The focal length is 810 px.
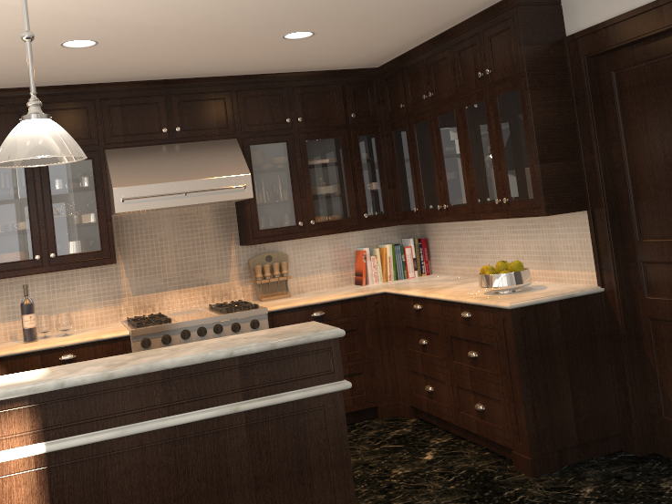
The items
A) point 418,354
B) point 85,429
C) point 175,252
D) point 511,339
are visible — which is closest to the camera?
point 85,429

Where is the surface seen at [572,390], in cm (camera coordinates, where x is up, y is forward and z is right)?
(-75, 447, 128)

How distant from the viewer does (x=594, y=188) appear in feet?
14.6

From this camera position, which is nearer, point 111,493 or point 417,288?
point 111,493

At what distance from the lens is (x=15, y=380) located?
269cm

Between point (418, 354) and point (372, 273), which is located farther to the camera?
point (372, 273)

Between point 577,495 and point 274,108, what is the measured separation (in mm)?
3373

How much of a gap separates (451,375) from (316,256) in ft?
5.57

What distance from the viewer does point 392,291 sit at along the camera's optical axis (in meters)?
5.77

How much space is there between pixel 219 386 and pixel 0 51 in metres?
2.58

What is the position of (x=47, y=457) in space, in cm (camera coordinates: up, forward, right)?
(-63, 261, -89)

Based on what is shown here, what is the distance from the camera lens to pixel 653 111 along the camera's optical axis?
407 centimetres

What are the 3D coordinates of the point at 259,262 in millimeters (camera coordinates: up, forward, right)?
(-71, 6163, -580)

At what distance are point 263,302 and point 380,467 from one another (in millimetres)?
1668

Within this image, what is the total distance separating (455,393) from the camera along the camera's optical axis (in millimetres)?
5108

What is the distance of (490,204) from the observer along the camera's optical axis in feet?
16.3

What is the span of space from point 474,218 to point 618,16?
1.62m

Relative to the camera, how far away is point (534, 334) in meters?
4.38

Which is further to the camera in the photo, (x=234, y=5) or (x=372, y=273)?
(x=372, y=273)

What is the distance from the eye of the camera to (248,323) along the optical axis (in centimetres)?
553

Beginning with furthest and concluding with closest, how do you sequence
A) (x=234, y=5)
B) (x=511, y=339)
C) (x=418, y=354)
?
(x=418, y=354), (x=511, y=339), (x=234, y=5)

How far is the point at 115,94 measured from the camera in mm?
5562

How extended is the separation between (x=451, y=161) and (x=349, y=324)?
1.39m
